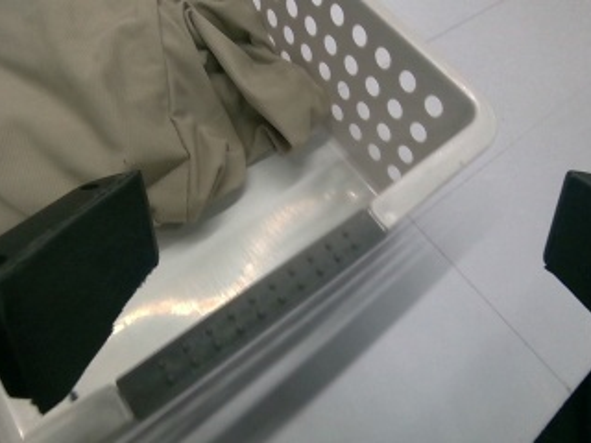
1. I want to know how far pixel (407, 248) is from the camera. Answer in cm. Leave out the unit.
20
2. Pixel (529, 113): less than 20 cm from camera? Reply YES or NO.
NO
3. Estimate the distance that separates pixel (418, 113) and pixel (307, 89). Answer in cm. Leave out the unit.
6
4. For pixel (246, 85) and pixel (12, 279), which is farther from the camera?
pixel (246, 85)
